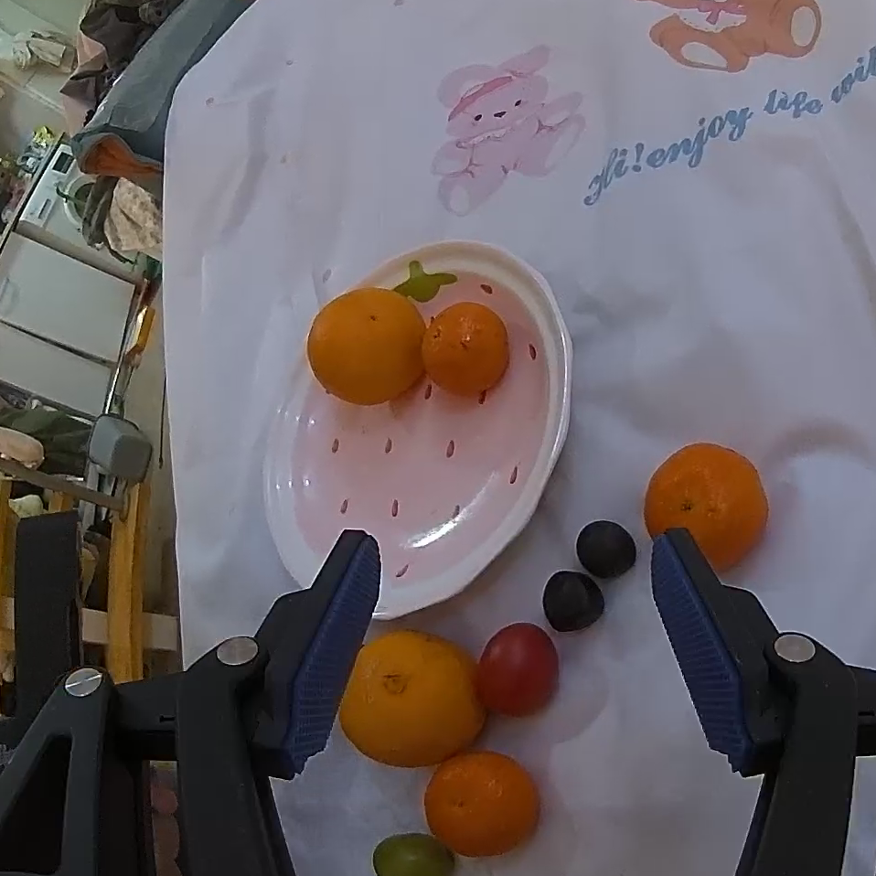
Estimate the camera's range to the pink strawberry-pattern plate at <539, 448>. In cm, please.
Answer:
23.5 cm.
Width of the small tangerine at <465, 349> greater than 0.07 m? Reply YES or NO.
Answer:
NO.
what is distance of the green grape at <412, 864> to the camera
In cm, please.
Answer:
17.1 cm.
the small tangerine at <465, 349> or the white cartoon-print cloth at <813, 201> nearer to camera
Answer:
The white cartoon-print cloth.
